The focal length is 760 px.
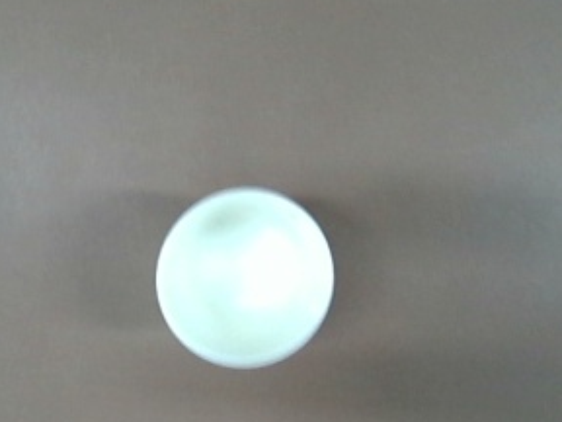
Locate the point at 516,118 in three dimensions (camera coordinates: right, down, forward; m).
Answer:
(0.123, -0.048, 0.428)

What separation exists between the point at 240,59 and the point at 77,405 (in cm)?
20.9

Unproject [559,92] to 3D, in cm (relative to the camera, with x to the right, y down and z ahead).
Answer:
(14.5, -6.1, 43.0)

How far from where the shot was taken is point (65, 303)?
1.324 feet

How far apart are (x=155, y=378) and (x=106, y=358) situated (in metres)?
0.029

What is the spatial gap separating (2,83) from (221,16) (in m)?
0.121

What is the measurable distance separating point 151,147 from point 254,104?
0.060 metres

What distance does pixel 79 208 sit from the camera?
1.324ft

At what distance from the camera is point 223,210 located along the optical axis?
33.5 cm

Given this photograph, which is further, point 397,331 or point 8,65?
point 397,331

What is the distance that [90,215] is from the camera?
0.404m

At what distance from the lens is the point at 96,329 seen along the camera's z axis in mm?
406

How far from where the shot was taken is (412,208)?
423 millimetres

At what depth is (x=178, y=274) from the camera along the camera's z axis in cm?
33.2

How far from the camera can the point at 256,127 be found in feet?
1.355

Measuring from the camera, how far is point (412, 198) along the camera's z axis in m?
0.423

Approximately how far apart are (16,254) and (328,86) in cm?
19.1

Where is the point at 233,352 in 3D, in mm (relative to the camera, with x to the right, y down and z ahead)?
(-21, 63, 331)

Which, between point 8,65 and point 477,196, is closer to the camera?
point 8,65

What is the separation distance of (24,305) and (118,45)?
14.9 centimetres
